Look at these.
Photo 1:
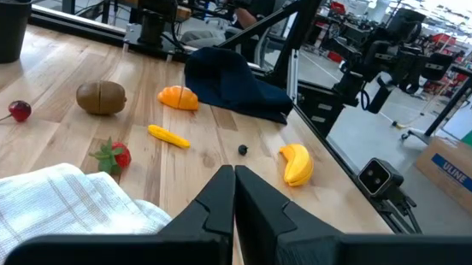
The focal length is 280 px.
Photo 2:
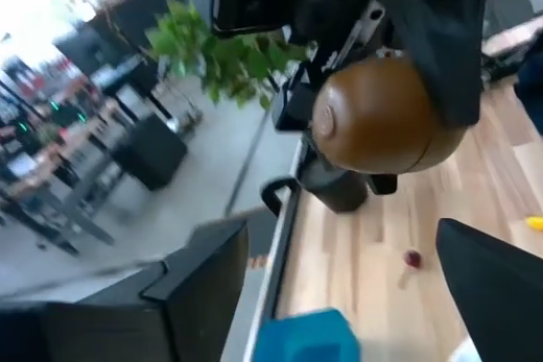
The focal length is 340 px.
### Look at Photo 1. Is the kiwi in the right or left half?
left

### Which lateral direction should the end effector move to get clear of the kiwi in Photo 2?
left

